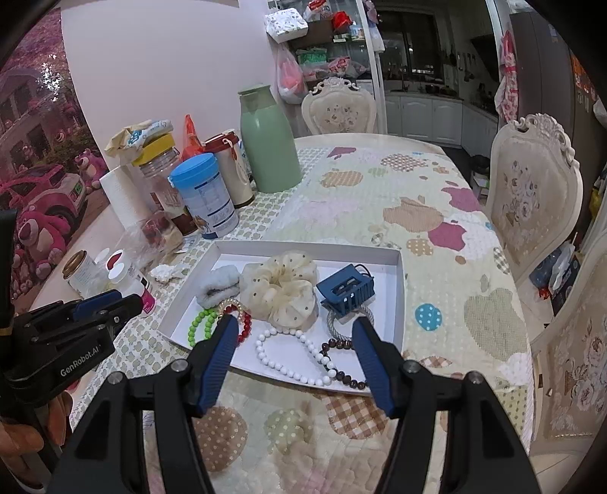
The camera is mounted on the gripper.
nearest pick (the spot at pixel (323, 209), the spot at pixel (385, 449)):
The spot at pixel (385, 449)
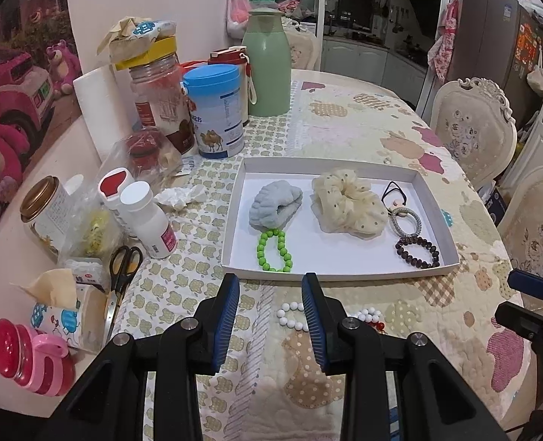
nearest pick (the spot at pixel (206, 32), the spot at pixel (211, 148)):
The spot at pixel (211, 148)
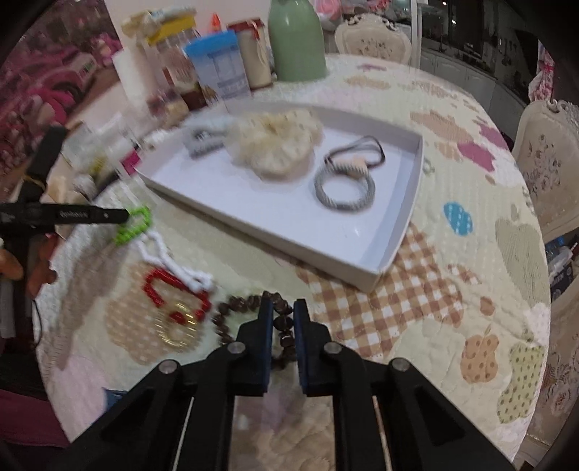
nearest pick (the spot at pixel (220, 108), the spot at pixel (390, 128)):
The spot at pixel (390, 128)
